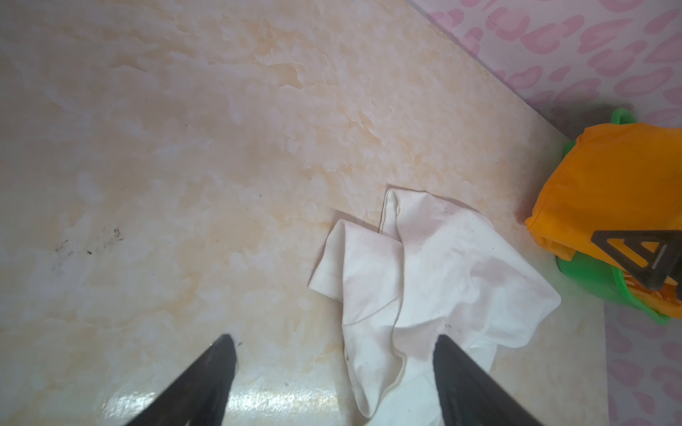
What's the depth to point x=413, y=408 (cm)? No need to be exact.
It's about 26 centimeters away.

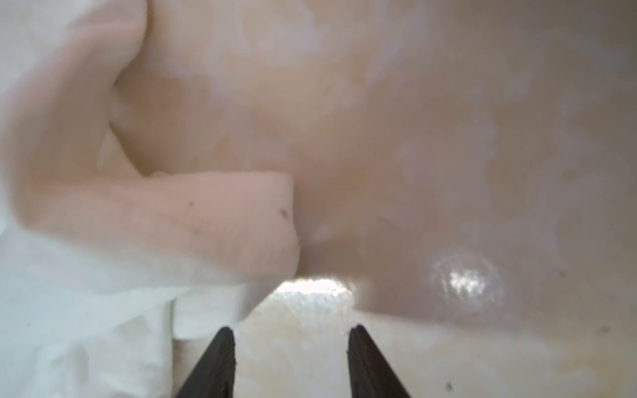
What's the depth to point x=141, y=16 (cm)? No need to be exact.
It's about 9 centimeters away.

